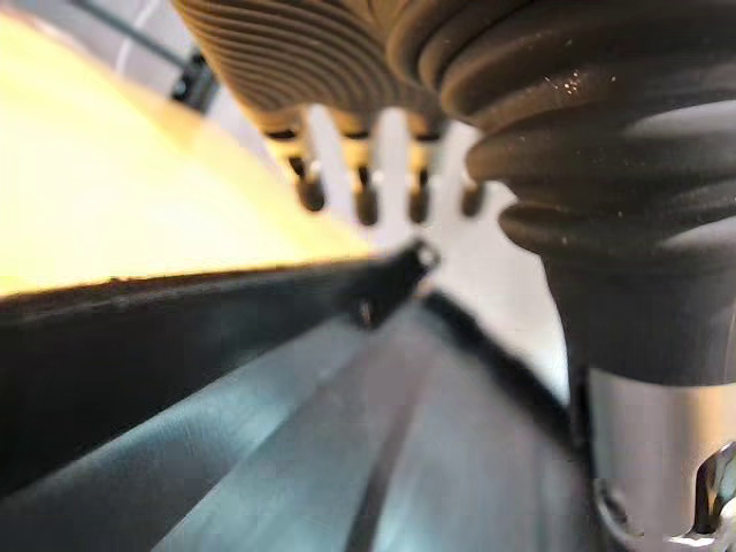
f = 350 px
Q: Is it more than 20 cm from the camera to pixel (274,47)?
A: no
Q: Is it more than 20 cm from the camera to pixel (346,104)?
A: no
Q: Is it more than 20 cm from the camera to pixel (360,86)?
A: no
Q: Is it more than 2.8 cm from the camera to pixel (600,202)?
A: yes
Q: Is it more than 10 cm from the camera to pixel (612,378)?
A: no
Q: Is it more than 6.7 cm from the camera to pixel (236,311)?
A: yes
